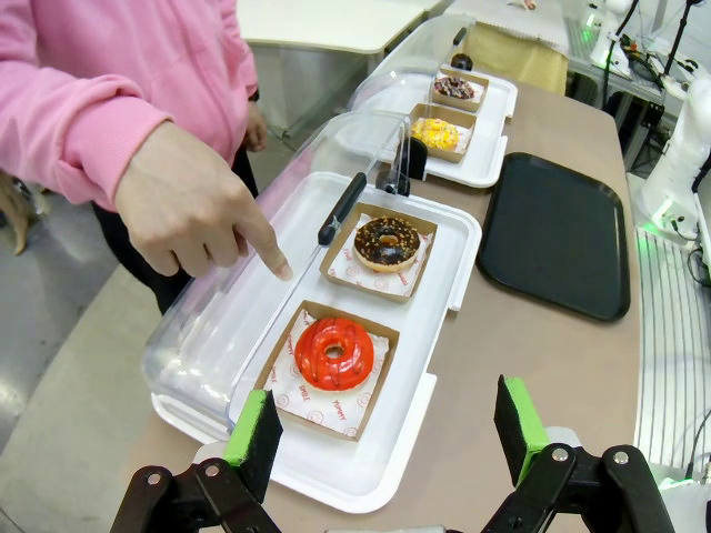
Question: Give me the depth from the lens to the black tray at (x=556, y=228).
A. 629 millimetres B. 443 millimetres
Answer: A

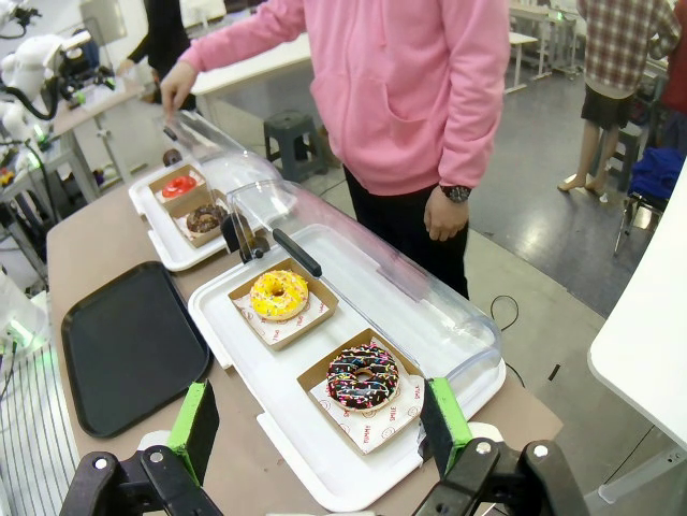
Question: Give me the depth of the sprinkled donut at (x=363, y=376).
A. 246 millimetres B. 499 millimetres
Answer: B

